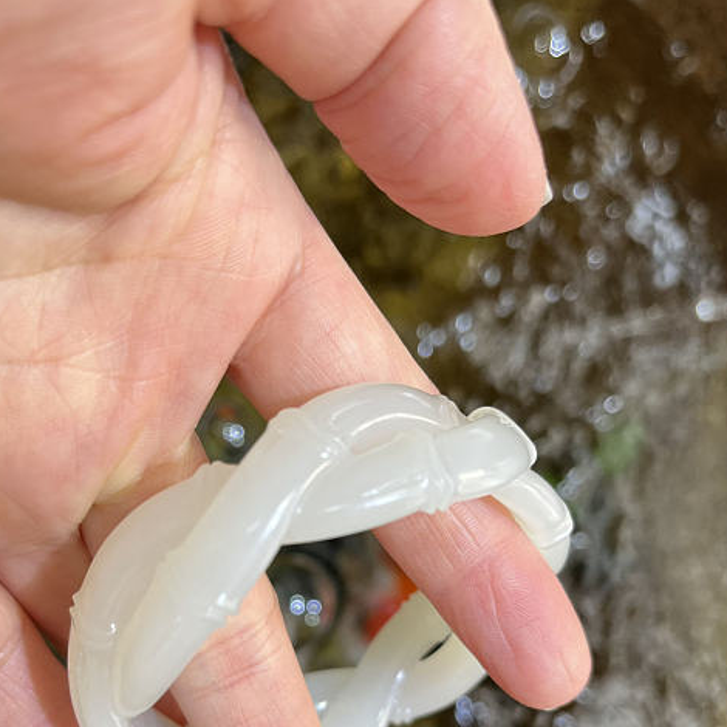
Find the depth of the white jade bangle. Use a full sentence. From where the picture was taken, the white jade bangle is about 20.3 cm away.
